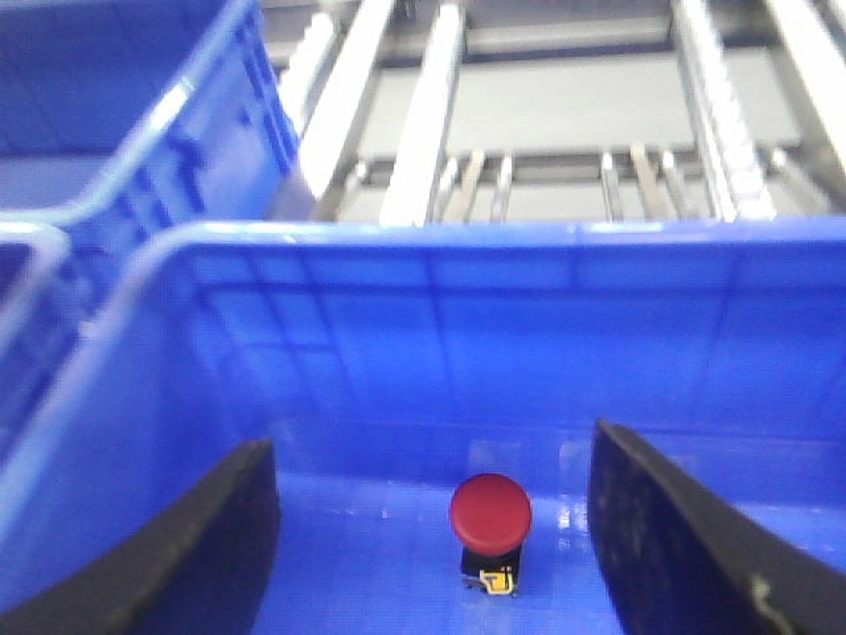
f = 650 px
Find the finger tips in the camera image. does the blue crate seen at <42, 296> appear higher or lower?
Higher.
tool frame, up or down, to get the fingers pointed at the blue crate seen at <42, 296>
Down.
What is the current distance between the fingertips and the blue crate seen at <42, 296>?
Approximately 28 cm.
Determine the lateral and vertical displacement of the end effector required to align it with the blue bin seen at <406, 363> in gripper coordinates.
Left by 1 cm; down by 9 cm.
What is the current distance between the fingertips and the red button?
Approximately 20 cm.
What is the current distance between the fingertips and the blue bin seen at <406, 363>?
Approximately 25 cm.
